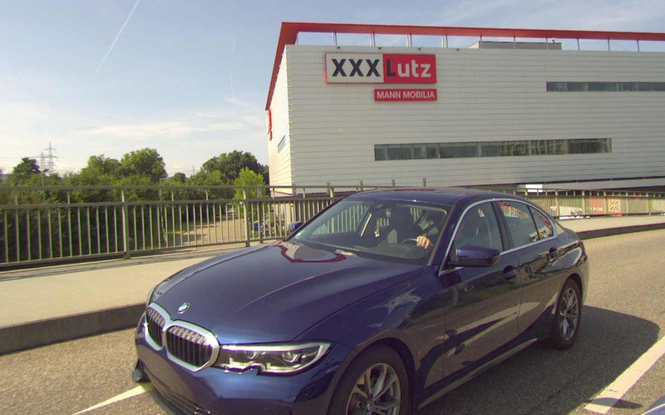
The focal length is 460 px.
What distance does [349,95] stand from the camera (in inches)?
2745

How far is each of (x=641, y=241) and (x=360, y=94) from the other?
59.7 meters

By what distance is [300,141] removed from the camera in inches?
2667

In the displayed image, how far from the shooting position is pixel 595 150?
82986mm

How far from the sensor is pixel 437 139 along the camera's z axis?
7440cm

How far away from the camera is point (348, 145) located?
230 ft

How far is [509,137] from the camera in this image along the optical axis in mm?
78115

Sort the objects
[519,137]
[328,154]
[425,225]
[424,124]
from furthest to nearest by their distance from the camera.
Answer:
[519,137] → [424,124] → [328,154] → [425,225]

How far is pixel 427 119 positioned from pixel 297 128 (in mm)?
20911

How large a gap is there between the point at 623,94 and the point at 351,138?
50.0m

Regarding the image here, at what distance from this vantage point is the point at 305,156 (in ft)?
223

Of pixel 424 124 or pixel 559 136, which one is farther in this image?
pixel 559 136

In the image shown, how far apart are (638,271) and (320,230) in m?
6.88

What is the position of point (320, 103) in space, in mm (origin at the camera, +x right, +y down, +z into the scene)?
(-1775, -14895, 68494)

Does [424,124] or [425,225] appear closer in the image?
[425,225]

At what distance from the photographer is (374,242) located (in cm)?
501

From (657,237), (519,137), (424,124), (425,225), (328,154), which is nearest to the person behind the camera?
(425,225)

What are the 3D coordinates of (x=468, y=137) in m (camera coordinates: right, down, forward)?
(21.53, -10.81, 75.94)

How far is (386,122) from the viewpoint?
71707mm

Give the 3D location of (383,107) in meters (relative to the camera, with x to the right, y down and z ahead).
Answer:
(7.72, -14.77, 71.48)

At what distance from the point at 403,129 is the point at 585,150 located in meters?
33.0

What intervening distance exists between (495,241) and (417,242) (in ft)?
2.97

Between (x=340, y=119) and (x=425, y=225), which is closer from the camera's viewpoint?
(x=425, y=225)
